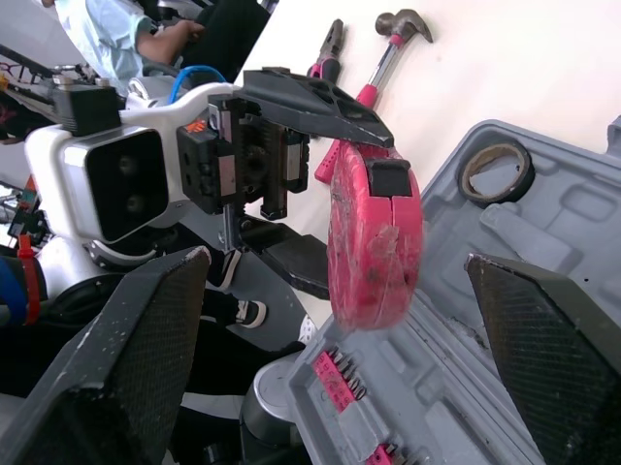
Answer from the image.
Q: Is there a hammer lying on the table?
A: Yes, there is.
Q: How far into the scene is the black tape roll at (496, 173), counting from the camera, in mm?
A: 231 mm
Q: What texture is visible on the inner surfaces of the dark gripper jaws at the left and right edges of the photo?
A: The inner surfaces have a fine, ridged texture.
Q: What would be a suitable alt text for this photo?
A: A robotic gripper holds a pink tape measure above a grey tool case on a pale table.
